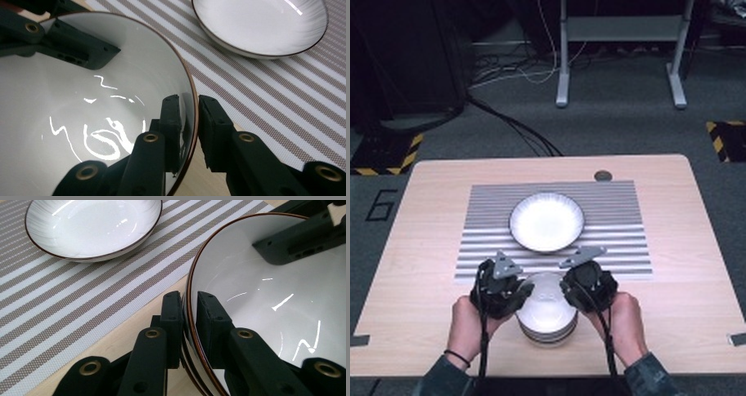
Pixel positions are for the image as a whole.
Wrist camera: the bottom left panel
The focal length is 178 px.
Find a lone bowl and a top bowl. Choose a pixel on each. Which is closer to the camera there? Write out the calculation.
Lone bowl: at (93, 228), depth ≈ 25.7 cm
Top bowl: at (261, 289), depth ≈ 13.9 cm
Depths: 13.9 < 25.7
Closer: top bowl
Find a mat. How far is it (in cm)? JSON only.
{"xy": [82, 293], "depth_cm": 21.7}
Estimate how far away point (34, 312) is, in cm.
20.6
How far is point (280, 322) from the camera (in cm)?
14.3
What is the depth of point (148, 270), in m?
0.233
